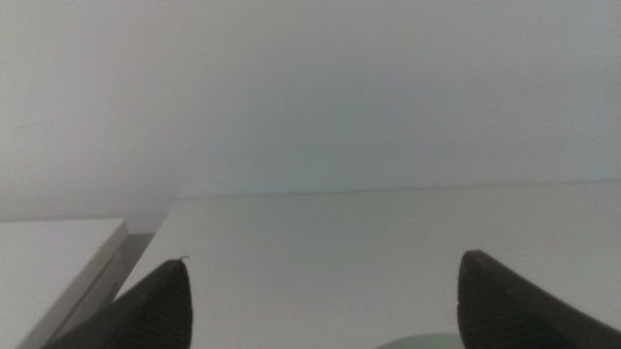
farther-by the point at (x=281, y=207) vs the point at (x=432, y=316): 22.4 cm.
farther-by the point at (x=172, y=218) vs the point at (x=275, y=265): 11.9 cm.
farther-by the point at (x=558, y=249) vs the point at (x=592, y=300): 8.1 cm.
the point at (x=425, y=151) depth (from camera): 63.4 cm.
